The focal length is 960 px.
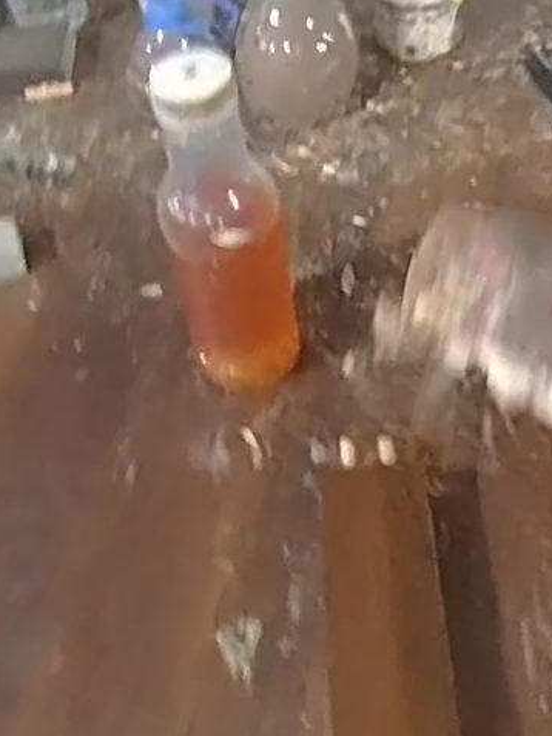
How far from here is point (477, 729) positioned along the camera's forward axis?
1.454 feet

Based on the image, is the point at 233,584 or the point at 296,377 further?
the point at 296,377

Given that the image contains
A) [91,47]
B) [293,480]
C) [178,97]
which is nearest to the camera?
[178,97]

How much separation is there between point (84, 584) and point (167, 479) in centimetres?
7.2

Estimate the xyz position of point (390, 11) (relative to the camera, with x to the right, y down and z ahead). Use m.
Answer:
(0.087, -0.270, 0.716)

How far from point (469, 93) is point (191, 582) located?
43.2 cm

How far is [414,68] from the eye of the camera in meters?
0.74

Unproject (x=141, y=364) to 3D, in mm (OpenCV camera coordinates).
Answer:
(-83, -2, 592)

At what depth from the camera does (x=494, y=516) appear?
508 mm

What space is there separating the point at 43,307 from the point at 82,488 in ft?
0.48

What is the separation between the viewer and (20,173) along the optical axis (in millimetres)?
713

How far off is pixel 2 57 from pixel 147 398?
0.37 meters

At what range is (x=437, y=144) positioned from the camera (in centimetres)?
69.0

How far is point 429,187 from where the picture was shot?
2.183 ft

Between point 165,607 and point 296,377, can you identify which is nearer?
point 165,607

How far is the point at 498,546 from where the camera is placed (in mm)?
498

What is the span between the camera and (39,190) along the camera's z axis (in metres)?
0.70

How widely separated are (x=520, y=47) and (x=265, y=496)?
437mm

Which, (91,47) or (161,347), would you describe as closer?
(161,347)

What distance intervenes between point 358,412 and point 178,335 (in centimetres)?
12.6

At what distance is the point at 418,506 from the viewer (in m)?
0.51

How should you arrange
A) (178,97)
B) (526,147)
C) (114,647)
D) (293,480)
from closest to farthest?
1. (178,97)
2. (114,647)
3. (293,480)
4. (526,147)

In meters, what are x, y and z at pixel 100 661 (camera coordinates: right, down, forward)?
(-0.087, 0.144, 0.484)
